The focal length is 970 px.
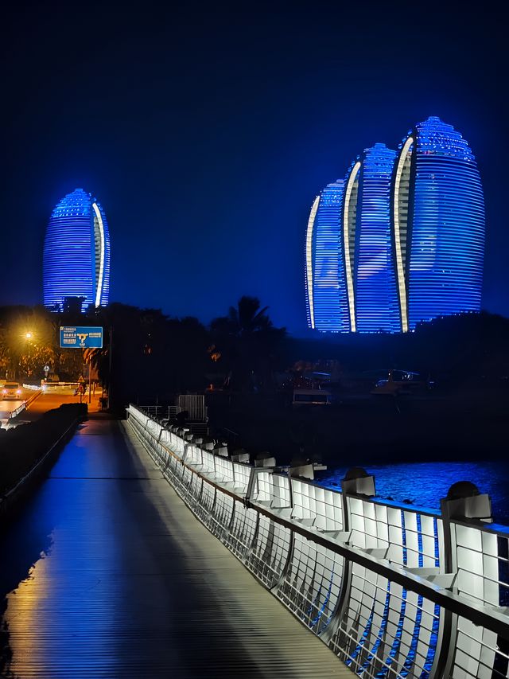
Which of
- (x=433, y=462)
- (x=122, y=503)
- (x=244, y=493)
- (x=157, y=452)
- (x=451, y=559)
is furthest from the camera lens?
(x=433, y=462)

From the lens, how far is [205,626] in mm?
7922

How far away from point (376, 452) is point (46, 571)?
211ft

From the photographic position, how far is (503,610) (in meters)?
4.41

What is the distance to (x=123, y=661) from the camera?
6.71 meters

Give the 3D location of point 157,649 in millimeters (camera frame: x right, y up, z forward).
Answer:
(-710, -2272, 7098)

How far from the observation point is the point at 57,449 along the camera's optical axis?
3359 cm

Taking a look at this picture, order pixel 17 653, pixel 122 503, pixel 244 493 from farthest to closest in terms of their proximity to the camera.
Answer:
pixel 122 503 > pixel 244 493 > pixel 17 653

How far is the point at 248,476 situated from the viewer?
12641 millimetres

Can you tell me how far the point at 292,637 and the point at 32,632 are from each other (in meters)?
2.03

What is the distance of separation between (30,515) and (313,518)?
8.92 meters

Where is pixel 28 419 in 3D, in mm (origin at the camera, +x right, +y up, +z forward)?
(-14289, -5022, 61031)

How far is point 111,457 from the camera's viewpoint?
103ft

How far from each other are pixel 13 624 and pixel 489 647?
14.4ft

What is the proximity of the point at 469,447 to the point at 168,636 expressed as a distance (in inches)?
2867

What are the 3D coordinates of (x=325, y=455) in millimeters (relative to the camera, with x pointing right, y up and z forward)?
(5243, -8553, 71188)

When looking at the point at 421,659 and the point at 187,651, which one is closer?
the point at 421,659

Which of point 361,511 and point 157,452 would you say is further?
point 157,452

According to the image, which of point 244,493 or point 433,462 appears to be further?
point 433,462

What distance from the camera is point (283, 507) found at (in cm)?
959

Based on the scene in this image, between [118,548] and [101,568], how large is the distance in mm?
1701

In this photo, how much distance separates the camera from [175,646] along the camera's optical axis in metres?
7.19

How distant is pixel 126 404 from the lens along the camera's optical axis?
2844 inches
